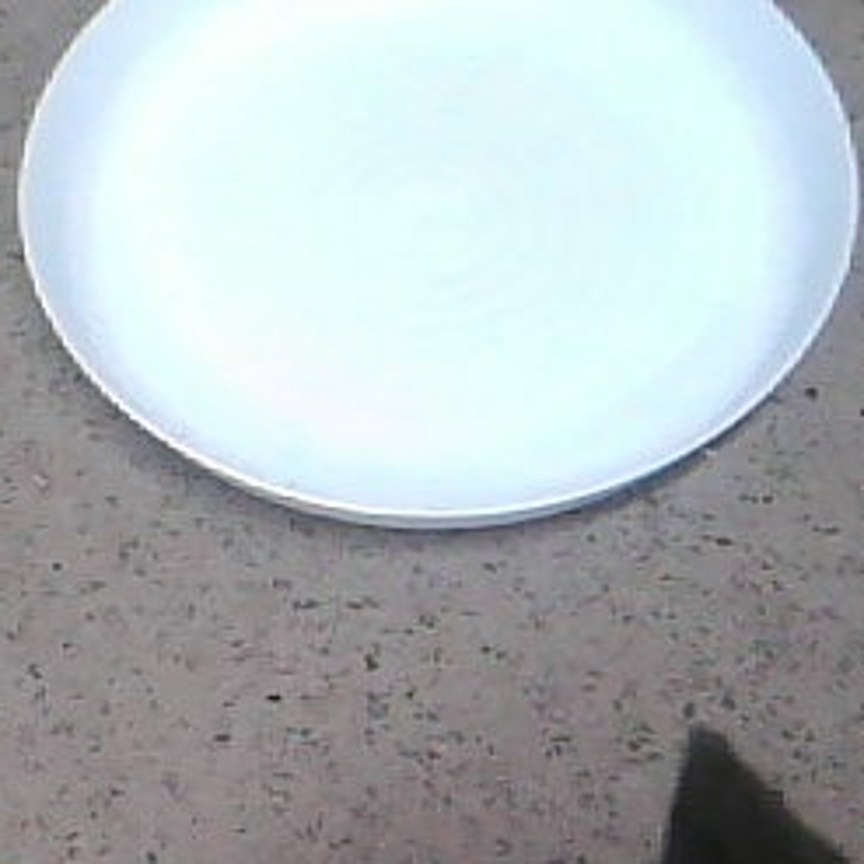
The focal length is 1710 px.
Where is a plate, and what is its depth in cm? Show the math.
Pixel: (438, 194)
Opposite edges: (22, 204), (855, 204)
Size in pixels = 855 − 22 = 833 px
Actual size ≈ 18.1 cm
Distance = focal length × actual size / size in pixels = 1710 × 18.1 / 833 = 37.2 cm
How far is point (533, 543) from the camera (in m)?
0.35
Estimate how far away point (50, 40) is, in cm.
43.5
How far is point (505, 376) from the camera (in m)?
0.37
